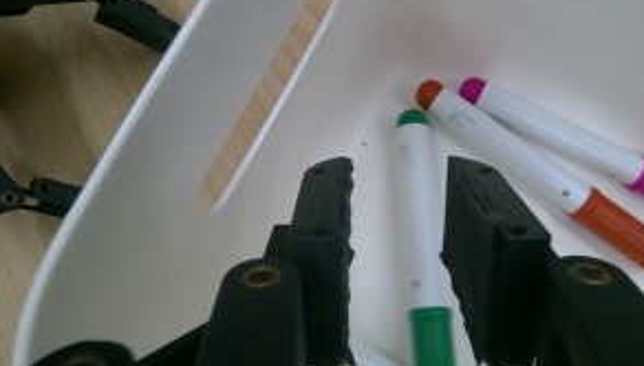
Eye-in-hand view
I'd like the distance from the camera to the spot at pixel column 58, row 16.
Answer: About 25.7 centimetres
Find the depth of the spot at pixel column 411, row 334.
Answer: About 21.1 centimetres
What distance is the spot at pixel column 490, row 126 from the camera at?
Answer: About 22.6 centimetres
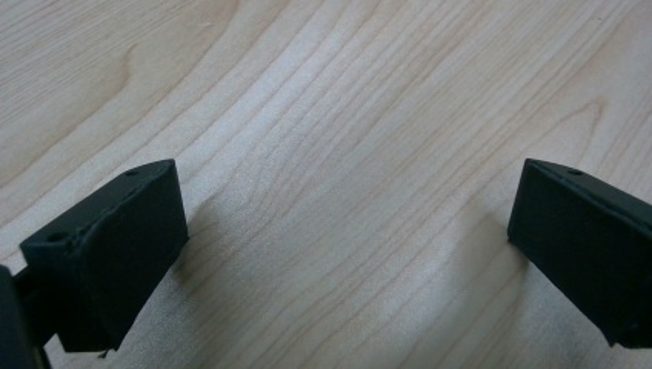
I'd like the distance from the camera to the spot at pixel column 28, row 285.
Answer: About 5.5 centimetres
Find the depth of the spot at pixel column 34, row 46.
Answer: About 12.3 centimetres
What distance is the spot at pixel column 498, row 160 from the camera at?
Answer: About 10.8 centimetres
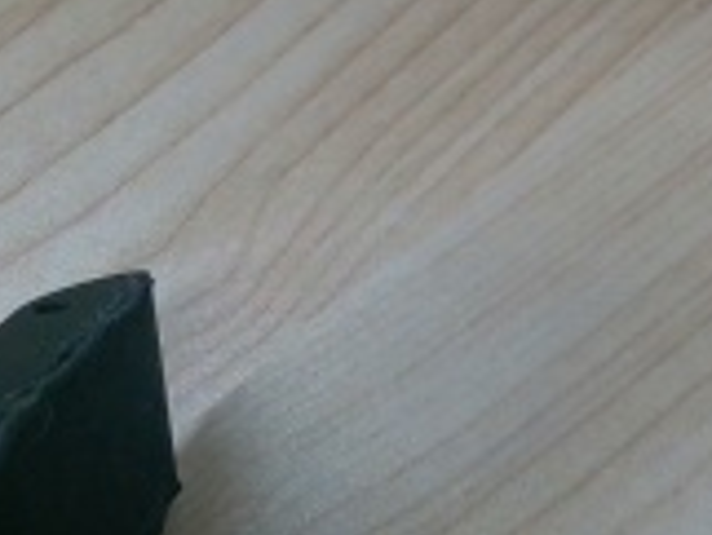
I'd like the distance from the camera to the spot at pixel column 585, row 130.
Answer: About 12.4 centimetres
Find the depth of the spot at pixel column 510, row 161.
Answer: About 12.3 centimetres
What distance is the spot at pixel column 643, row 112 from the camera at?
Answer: About 12.4 centimetres
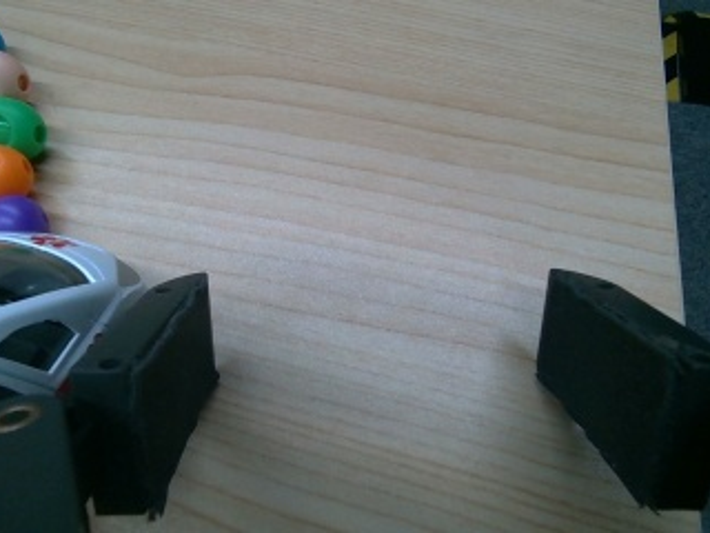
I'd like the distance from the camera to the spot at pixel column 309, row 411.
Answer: About 10.1 centimetres
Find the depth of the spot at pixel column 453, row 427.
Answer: About 10.1 centimetres
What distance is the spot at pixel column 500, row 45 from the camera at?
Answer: About 16.2 centimetres
